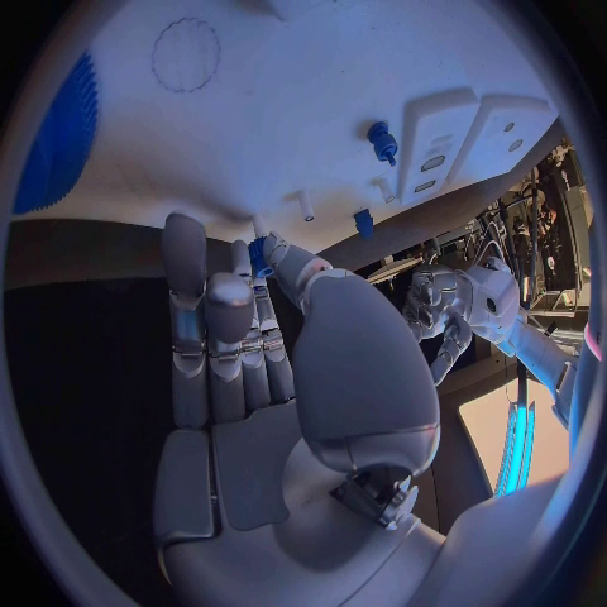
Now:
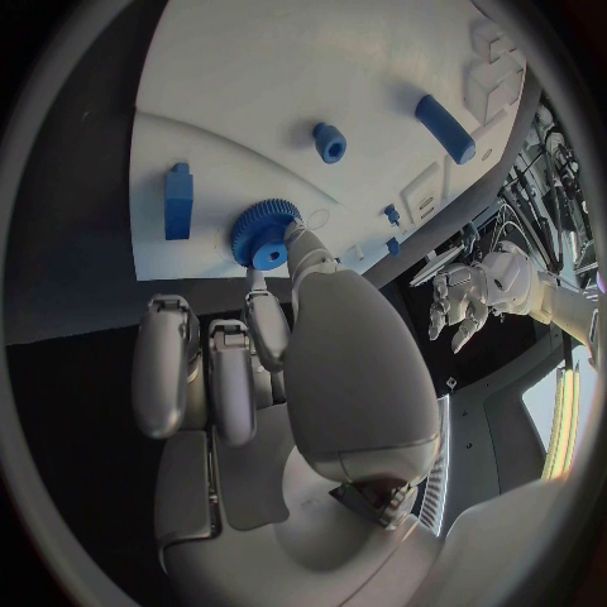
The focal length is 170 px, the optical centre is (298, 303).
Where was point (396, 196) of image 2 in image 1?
[398, 114]
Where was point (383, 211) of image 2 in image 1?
[368, 137]
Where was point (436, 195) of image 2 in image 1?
[448, 163]
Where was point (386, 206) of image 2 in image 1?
[375, 126]
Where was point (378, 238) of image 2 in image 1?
[345, 199]
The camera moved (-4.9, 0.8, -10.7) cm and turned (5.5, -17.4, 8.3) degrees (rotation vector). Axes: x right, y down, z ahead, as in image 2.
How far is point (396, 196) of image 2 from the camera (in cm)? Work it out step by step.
In image 1: (398, 114)
Lens distortion: too large to triangulate
Depth ≈ 16.2 cm
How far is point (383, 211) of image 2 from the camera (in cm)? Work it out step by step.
In image 1: (368, 137)
Lens distortion: too large to triangulate
Depth ≈ 18.1 cm
